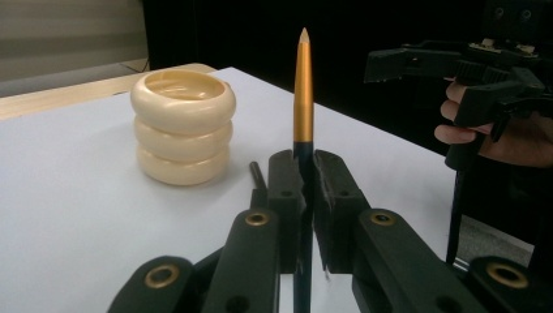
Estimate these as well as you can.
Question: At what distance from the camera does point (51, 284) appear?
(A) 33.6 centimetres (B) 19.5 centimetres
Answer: B

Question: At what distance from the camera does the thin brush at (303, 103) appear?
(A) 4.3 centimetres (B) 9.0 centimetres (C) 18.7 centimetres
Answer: B

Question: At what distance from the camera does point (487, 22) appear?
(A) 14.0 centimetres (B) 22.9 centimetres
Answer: B

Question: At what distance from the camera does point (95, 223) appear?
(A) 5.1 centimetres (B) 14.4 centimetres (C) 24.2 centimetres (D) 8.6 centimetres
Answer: C

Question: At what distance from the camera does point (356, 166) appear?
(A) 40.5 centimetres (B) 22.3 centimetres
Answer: A

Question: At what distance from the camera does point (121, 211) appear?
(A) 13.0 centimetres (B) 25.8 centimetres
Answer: B

